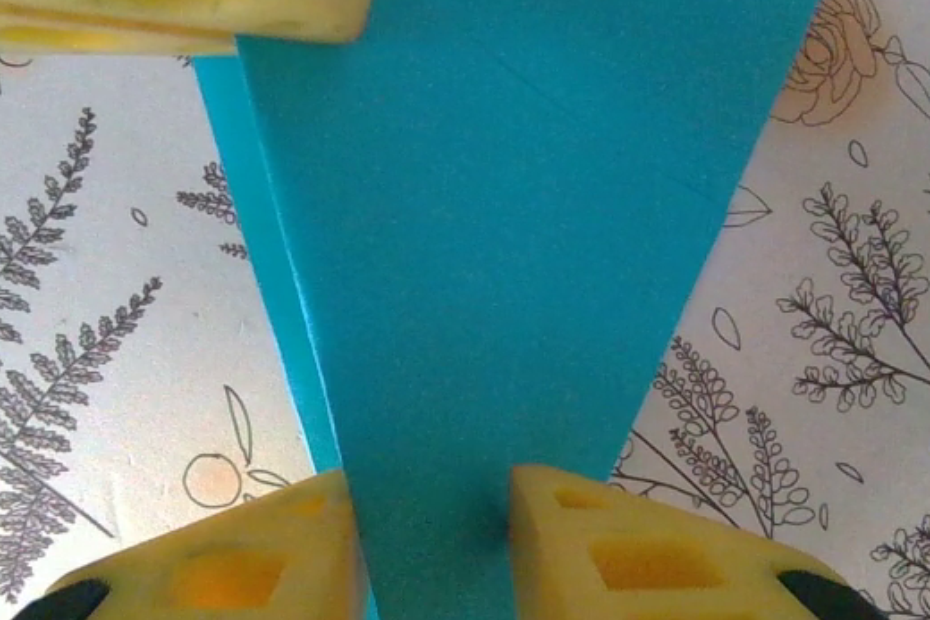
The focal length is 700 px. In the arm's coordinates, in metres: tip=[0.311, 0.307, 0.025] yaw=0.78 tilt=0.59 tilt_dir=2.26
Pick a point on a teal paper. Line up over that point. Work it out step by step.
Teal paper: pixel (481, 192)
Spot straight below the gripper: (441, 502)
Error right in the picture ~ 0.005 m
Error up in the picture ~ 0.041 m
Picture right, in the arm's axes = (cos(yaw), sin(yaw)) = (cos(0.78), sin(0.78)) = (0.711, 0.703)
Picture up, in the arm's axes = (-sin(yaw), cos(yaw)) = (-0.703, 0.711)
Move = error right * picture right + error up * picture up = 0.005 * (0.711, 0.703) + 0.041 * (-0.703, 0.711) = (-0.025, 0.033) m
Goal = tip + move = (0.311, 0.307) + (-0.025, 0.033) = (0.286, 0.340) m
Length of the move = sqrt((-0.025)**2 + 0.033**2) = 0.041 m
Lined up before the move (within 0.02 m)? 0.041 >= 0.02, so no
